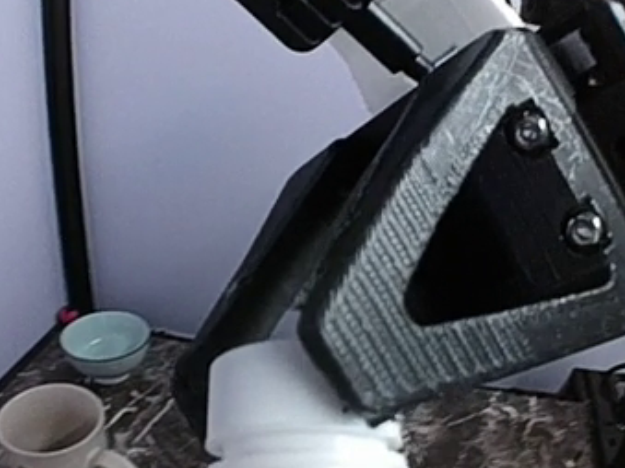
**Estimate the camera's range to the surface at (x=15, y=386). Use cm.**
I'd estimate 71.1 cm.

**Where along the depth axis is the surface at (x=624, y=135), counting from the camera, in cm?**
It's 11.9 cm away.

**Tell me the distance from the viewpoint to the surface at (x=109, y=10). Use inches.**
30.1 in.

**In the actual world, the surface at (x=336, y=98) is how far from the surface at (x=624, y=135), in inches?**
approx 25.1 in

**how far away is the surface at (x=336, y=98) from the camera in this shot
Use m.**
The depth is 0.740 m.

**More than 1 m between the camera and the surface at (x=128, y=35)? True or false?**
False.

